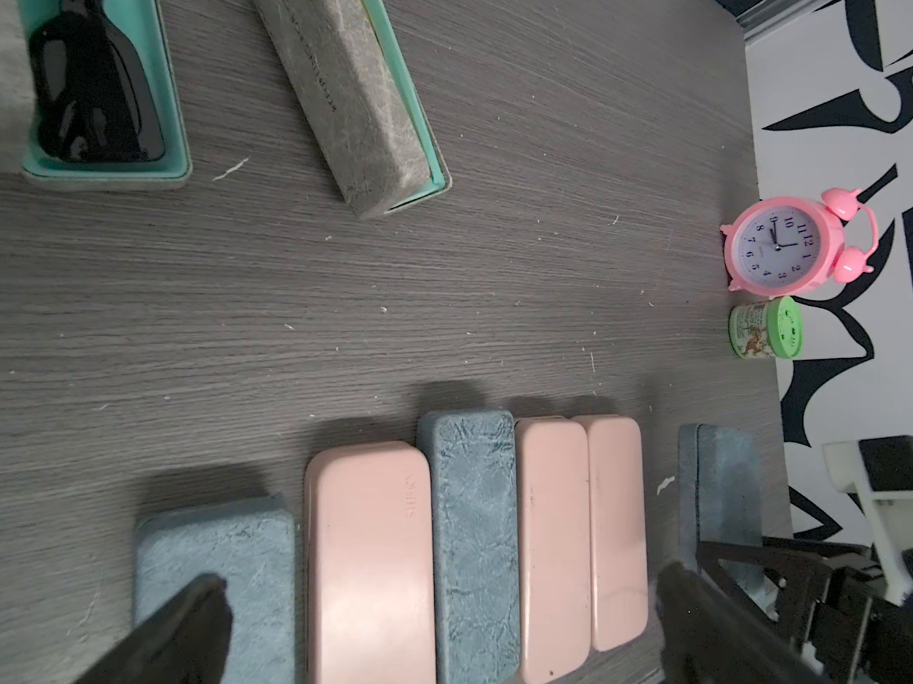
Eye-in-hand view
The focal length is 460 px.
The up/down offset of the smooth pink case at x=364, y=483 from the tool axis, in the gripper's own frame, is 8.1 centimeters down.
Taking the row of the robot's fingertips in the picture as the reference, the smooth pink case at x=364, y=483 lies above it.
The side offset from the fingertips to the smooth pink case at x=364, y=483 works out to 3.6 centimeters left.
